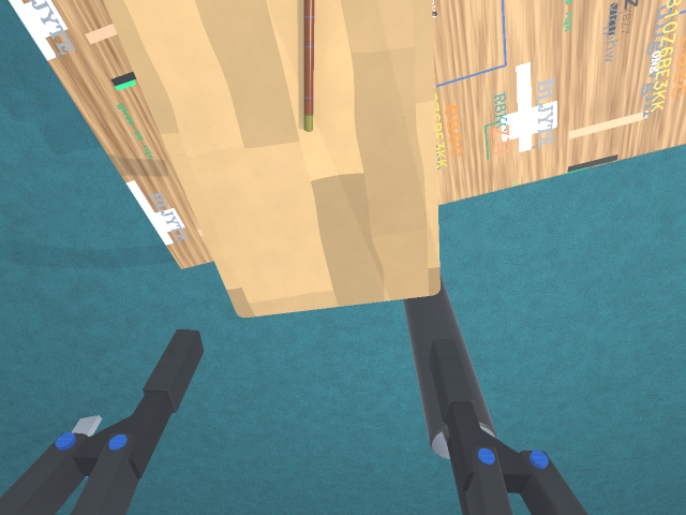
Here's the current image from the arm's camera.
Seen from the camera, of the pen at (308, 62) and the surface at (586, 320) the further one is the surface at (586, 320).
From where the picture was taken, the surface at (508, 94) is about 1 ft away.
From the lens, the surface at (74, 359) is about 5 ft away.
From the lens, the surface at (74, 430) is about 6 ft away.
